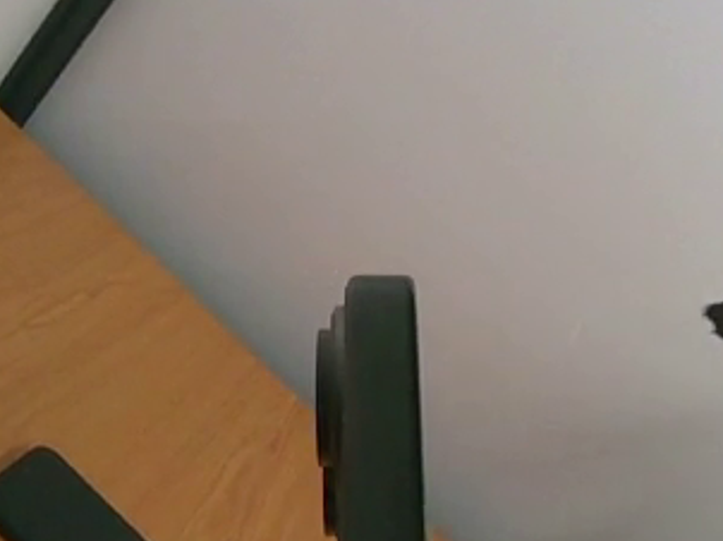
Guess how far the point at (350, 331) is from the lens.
roughly 9.7 cm

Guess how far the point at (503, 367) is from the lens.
roughly 85.3 cm

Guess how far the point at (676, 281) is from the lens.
roughly 79.9 cm

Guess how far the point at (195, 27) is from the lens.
roughly 84.2 cm

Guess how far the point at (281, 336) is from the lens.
roughly 89.5 cm

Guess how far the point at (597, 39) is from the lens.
roughly 76.8 cm

